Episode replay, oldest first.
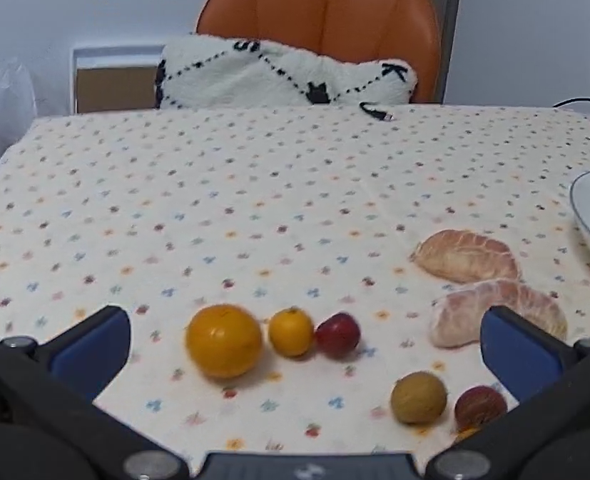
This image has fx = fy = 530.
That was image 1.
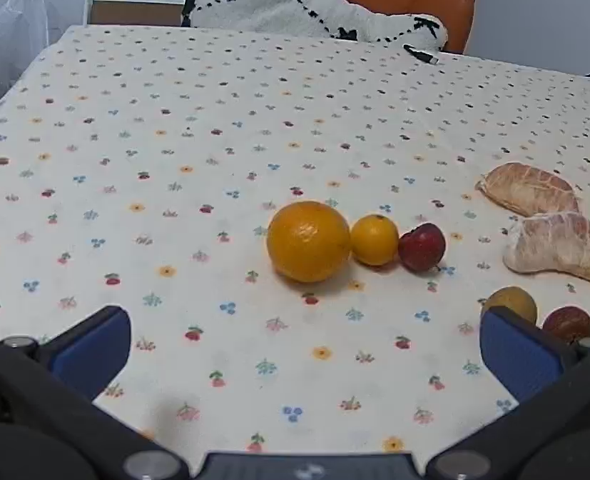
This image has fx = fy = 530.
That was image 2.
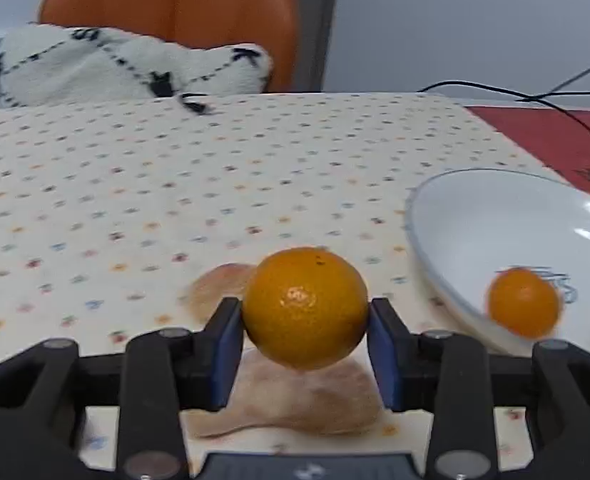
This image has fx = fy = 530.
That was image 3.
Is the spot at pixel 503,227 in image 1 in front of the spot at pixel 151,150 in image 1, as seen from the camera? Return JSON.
{"value": true}
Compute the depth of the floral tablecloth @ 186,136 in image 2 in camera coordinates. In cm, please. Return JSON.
{"value_cm": 34.2}
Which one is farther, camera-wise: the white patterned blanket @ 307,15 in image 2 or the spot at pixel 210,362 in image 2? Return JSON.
{"value": "white patterned blanket @ 307,15 in image 2"}
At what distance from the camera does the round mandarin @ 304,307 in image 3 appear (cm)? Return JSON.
{"value_cm": 13.9}
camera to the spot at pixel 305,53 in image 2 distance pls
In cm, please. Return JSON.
{"value_cm": 51.9}
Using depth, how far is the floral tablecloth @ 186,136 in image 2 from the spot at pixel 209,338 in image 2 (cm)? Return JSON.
{"value_cm": 17.0}
